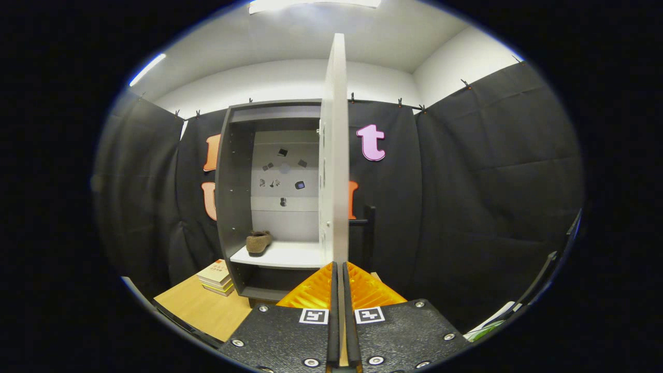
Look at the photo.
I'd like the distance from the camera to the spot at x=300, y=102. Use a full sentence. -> The distance between the lens and the spot at x=300, y=102 is 19.3in.
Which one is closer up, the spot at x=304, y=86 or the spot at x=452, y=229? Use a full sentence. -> Looking at the spot at x=304, y=86 and the spot at x=452, y=229, what sits nearer the lens is the spot at x=452, y=229.
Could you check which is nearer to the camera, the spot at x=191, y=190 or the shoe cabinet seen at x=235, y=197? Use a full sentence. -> In the depth comparison of the spot at x=191, y=190 and the shoe cabinet seen at x=235, y=197, the closer one is the shoe cabinet seen at x=235, y=197.
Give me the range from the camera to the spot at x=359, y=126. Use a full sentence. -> Seen from the camera, the spot at x=359, y=126 lies at a depth of 38.6in.
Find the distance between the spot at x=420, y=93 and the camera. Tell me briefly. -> The depth of the spot at x=420, y=93 is 51.9in.
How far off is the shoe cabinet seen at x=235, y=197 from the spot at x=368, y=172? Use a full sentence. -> The shoe cabinet seen at x=235, y=197 lies at a distance from the spot at x=368, y=172 of about 28.2in.
